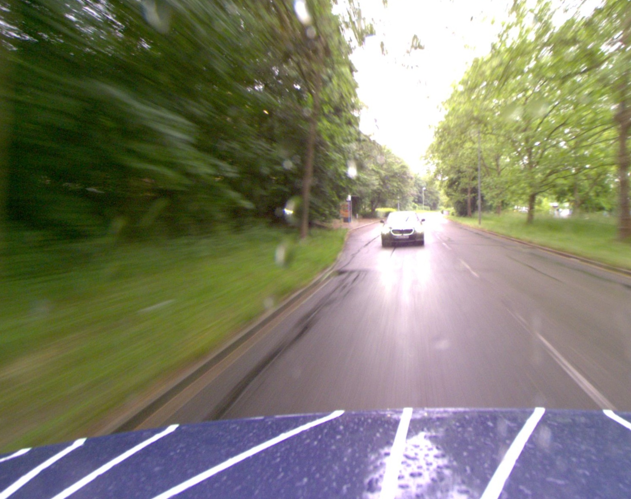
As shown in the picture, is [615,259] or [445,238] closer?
[615,259]

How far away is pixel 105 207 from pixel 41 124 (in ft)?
15.3

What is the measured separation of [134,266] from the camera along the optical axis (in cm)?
828

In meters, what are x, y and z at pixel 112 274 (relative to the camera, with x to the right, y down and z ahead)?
(-3.26, 0.37, 7.71)

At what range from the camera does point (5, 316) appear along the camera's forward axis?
18.5 feet

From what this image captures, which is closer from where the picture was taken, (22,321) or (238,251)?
(22,321)

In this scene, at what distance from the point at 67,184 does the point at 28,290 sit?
13.1 ft

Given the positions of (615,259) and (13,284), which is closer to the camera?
(13,284)

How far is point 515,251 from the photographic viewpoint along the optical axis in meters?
13.8

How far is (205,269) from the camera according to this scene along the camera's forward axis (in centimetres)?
894

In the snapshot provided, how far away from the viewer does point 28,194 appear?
24.0 ft

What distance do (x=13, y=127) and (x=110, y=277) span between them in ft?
8.92

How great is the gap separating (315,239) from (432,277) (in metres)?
9.18

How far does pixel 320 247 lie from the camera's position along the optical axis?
14638 millimetres

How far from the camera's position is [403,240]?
16.5 m

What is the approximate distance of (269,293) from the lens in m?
7.36

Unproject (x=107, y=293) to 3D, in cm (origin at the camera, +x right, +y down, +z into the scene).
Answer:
(-303, 64, 706)

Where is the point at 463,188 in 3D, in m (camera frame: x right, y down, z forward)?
(23.73, -9.50, 58.21)

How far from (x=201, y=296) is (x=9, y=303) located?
2112 mm

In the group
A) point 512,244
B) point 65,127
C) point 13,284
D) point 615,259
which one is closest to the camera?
point 13,284

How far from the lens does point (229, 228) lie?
15.7 m

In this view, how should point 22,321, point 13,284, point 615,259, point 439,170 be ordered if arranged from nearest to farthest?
1. point 22,321
2. point 13,284
3. point 615,259
4. point 439,170

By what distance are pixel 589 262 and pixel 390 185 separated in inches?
1864
